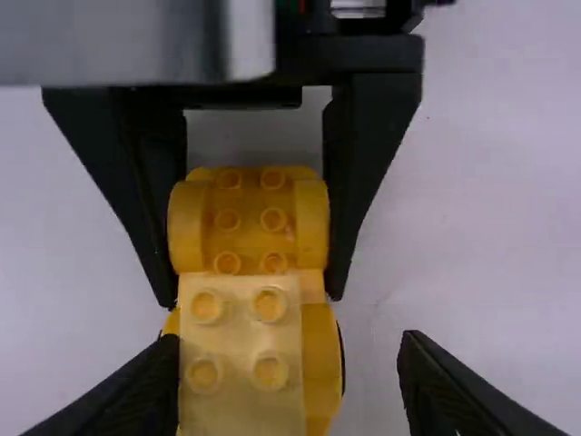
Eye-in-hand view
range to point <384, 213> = 15.8 centimetres
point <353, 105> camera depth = 9.0 centimetres
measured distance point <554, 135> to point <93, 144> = 20.2 centimetres
